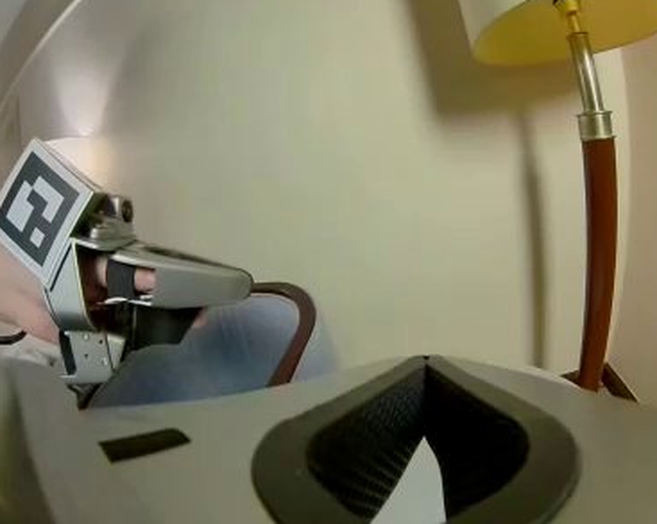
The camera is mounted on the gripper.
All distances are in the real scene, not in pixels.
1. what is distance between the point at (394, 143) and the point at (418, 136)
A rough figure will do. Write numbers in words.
Sixty-seven millimetres
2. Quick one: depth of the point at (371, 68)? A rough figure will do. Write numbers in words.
Six hundred one millimetres
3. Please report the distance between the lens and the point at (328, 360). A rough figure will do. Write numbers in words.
Seven hundred twenty-six millimetres
